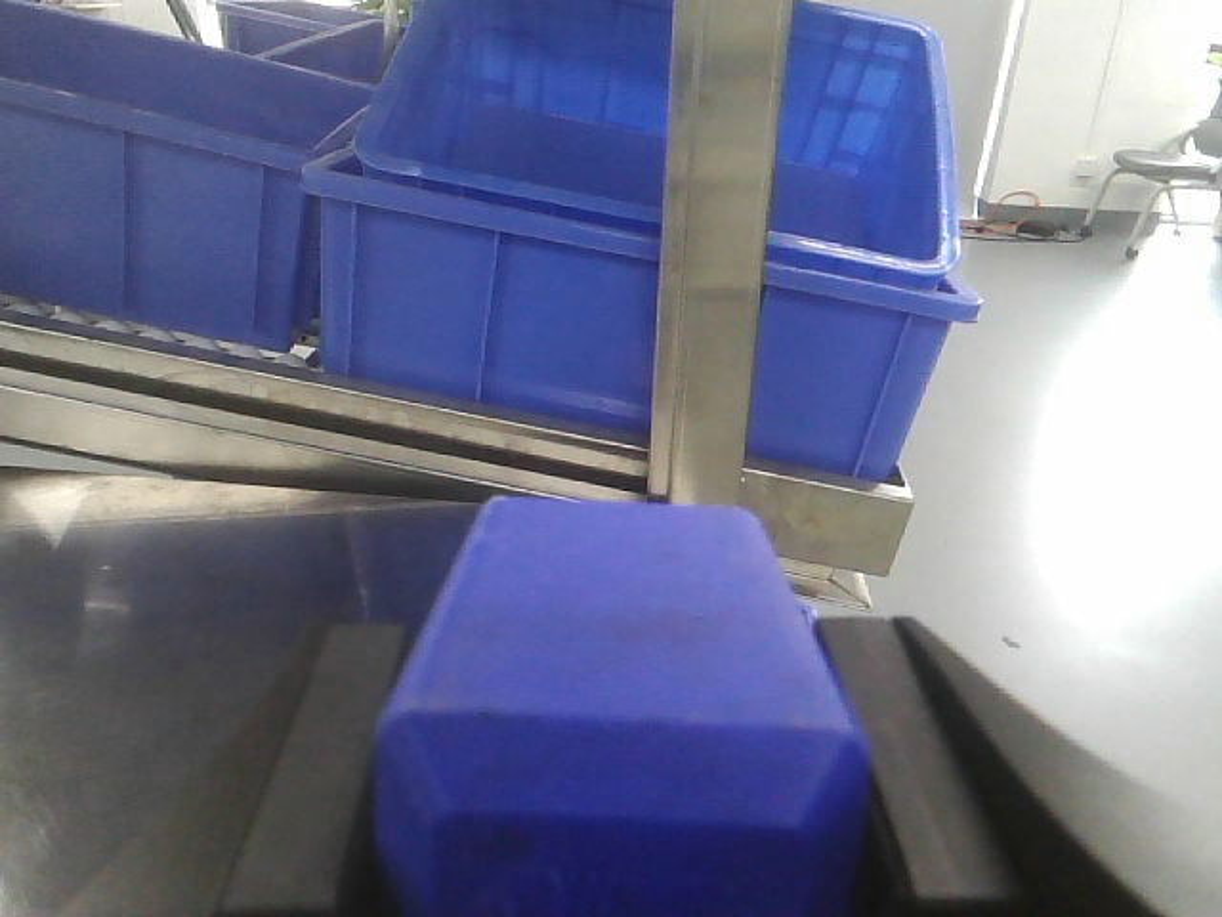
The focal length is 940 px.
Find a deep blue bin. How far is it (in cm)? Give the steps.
Position in the image: (621, 736)
Endpoints: (386, 707), (846, 707)
Span in pixels = 846 - 386 = 460 px
Real span ≈ 3.9 cm
Depth = focal length · real span / span in pixels = 940 · 3.9 / 460 = 8.0 cm
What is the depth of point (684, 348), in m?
0.581
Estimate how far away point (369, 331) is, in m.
0.672
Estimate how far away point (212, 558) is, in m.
0.560
